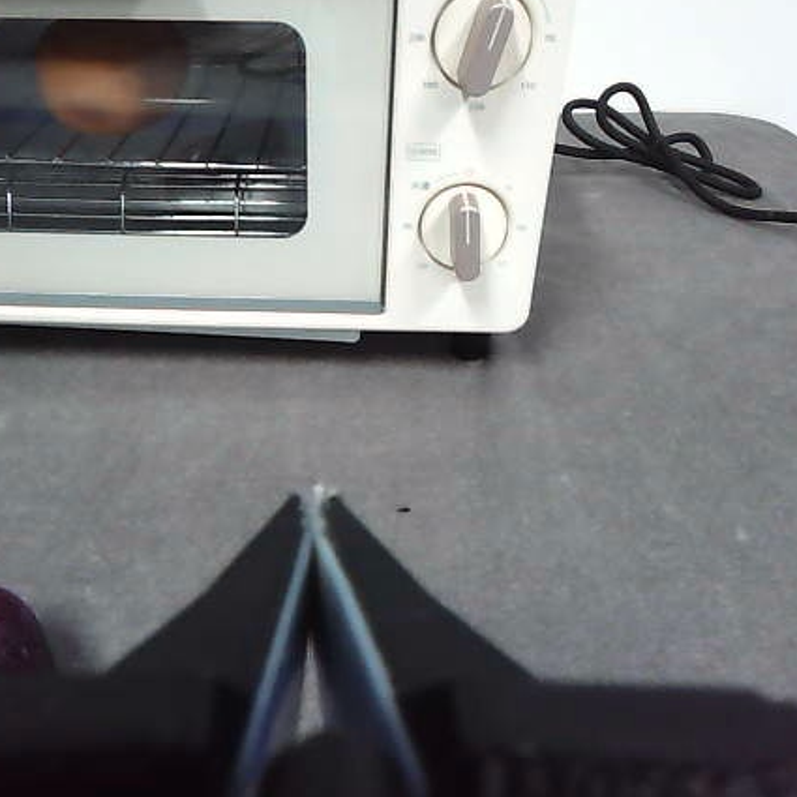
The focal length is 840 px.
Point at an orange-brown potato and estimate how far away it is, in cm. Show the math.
Pixel: (104, 70)
Edge pixels: (38, 77), (184, 77)
Size in the image = 184 − 38 = 146 px
Actual size ≈ 5.6 cm
Depth = focal length × actual size / size in the image = 840 × 5.6 / 146 = 32.2 cm
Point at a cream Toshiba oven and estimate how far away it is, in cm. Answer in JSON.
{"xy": [145, 117], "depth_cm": 33.4}
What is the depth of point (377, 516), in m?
0.31
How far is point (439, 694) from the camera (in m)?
0.06
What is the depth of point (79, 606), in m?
0.27
